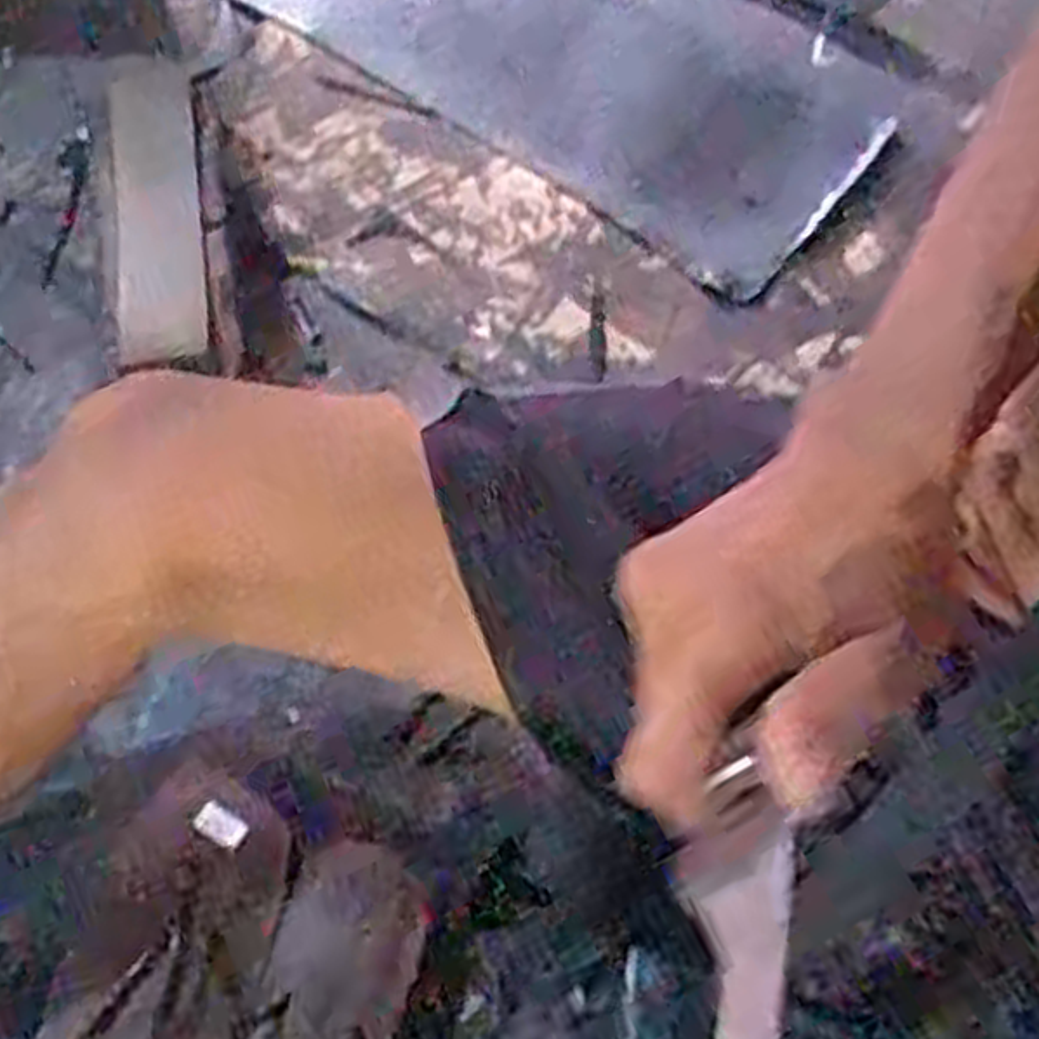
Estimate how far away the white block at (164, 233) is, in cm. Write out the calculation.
Opposite edges: (150, 60), (164, 367)
Physical size ≈ 19.0 cm
Size in pixels = √((164 − 150)² + (367 − 60)²) = 307 px
Focal length ≈ 1290 px
Depth = focal length × physical size ÷ size in pixels = 1290 × 19.0 ÷ 307 = 79.8 cm
